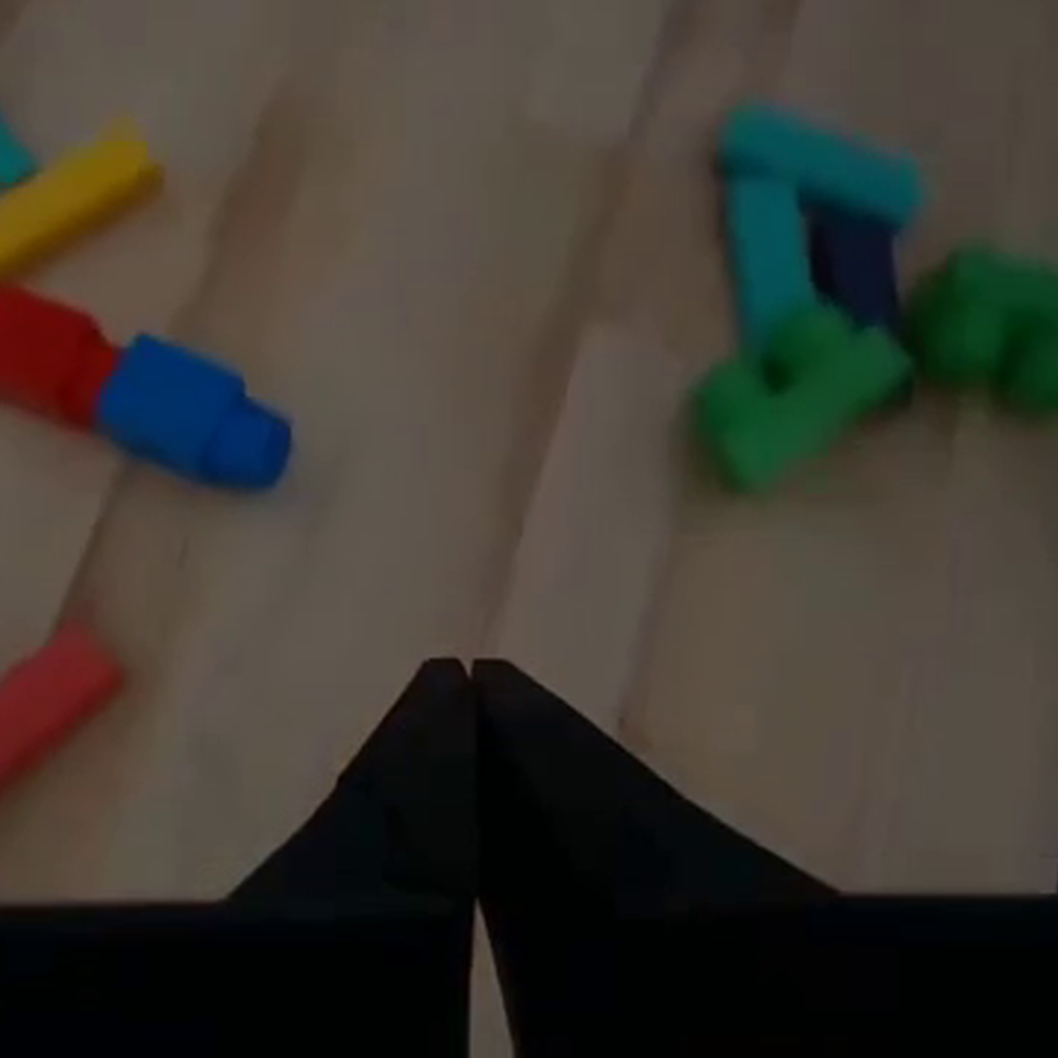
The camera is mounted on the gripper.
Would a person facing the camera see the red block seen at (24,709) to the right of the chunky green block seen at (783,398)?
yes
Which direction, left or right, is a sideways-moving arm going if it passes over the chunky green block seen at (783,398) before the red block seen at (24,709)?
left
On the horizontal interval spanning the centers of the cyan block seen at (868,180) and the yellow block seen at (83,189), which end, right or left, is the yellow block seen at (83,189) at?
left
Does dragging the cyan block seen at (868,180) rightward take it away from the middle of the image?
yes
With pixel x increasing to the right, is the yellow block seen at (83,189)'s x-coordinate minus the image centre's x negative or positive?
negative
